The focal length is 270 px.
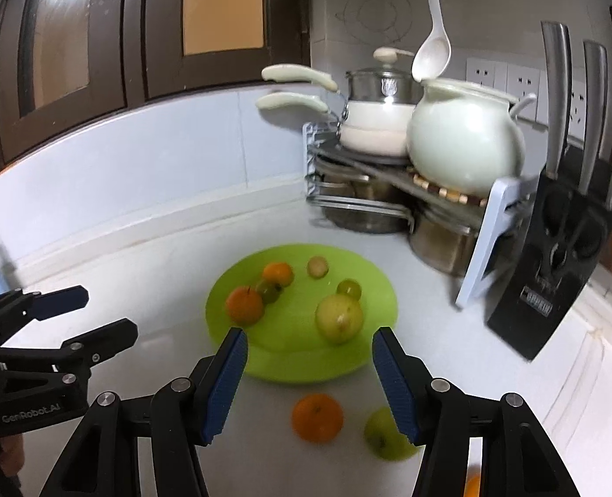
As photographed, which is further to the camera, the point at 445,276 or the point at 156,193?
the point at 156,193

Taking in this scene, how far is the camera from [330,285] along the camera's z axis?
0.341 meters

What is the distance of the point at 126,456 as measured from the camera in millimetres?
45

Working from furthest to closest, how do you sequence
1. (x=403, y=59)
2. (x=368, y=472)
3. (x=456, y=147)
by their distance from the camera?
(x=403, y=59)
(x=456, y=147)
(x=368, y=472)

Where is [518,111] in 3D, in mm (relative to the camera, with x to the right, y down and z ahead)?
(226, -150, 195)

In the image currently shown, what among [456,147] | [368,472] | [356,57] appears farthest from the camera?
[356,57]

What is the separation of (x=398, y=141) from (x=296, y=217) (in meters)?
0.239

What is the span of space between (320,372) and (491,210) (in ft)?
0.720

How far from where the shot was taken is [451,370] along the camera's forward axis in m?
0.226

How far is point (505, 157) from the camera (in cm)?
21.3

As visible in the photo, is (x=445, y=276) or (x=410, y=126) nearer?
(x=410, y=126)

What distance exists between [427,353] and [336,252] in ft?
0.612

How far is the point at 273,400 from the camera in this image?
0.706ft

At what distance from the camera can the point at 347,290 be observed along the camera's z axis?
0.985 ft

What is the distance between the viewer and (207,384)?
2.91 inches

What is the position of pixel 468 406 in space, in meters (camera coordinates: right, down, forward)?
(0.047, 0.045, 0.058)

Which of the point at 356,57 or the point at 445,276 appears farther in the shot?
the point at 356,57

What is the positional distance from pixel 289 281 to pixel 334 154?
0.743 feet

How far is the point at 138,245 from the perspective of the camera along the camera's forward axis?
45.3 cm

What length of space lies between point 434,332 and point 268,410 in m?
0.195

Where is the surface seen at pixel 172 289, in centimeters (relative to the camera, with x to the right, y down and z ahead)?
(-18.9, 5.6, 34.7)

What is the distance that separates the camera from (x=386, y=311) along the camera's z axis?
28.1 centimetres

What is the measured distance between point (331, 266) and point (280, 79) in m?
0.321
